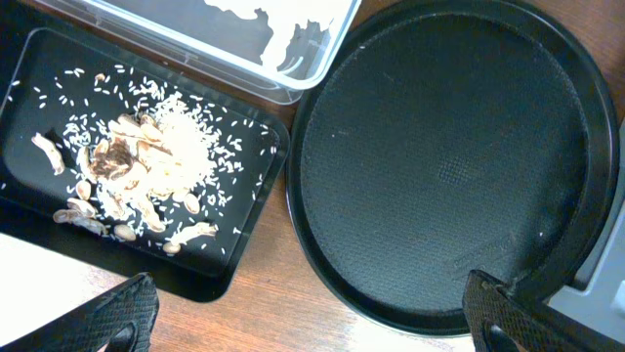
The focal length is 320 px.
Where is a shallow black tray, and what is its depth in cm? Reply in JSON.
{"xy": [49, 48], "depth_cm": 28.9}
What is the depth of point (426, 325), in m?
0.35
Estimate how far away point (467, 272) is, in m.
0.36
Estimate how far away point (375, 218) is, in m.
0.34
